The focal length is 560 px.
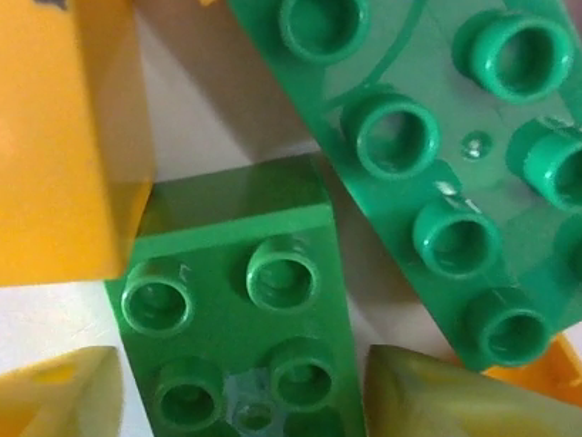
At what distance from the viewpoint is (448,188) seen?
0.234 feet

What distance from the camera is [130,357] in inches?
2.95

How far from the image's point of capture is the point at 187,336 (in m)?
0.075

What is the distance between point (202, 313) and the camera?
0.242ft

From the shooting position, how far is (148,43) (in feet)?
0.254

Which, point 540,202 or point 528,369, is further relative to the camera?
point 528,369

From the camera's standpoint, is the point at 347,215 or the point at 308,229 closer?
the point at 308,229

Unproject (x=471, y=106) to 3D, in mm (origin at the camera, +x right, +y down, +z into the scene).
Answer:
(21, -13, 67)

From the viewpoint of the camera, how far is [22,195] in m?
0.052

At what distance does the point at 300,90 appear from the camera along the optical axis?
6.4 centimetres

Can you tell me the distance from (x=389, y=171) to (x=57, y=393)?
5.2cm

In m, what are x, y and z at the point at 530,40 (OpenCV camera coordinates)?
(0.026, -0.020, 0.063)

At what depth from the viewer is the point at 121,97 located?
64mm

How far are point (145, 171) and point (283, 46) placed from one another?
28 millimetres

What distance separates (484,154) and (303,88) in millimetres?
24

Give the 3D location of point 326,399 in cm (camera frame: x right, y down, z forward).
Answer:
(0.5, 2.4, 7.9)

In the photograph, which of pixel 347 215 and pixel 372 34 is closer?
pixel 372 34

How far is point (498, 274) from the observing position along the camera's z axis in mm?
77

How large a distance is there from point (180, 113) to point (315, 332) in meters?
0.037

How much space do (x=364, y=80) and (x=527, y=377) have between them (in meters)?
0.065
